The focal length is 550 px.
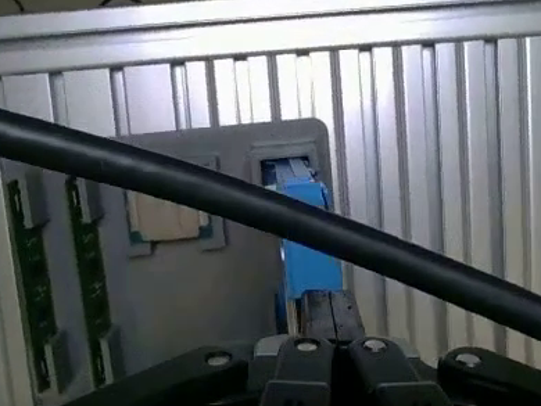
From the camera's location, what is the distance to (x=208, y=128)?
0.347m

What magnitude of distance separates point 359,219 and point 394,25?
12.7 centimetres

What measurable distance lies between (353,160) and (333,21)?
0.090m

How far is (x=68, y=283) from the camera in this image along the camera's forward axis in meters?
0.365

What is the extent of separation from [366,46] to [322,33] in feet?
0.097

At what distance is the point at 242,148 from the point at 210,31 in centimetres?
7.8

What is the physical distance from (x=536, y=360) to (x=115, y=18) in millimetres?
360

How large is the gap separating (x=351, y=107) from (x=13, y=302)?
26.1 centimetres

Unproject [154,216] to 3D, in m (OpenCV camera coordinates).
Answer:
(-0.071, 0.008, 0.342)

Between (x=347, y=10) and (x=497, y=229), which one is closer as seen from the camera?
(x=347, y=10)

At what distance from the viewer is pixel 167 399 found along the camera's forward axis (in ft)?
0.319

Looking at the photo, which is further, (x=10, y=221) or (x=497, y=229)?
(x=497, y=229)

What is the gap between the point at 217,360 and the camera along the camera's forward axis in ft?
0.362

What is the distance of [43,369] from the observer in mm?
352

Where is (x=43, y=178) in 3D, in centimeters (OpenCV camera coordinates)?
(-14.4, -1.6, 34.9)

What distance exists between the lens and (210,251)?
0.358 meters

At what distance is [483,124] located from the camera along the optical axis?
13.66 inches

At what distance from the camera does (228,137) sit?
34.7cm

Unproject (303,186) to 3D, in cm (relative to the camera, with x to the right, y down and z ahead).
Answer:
(1.2, -0.6, 19.5)

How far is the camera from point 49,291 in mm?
364
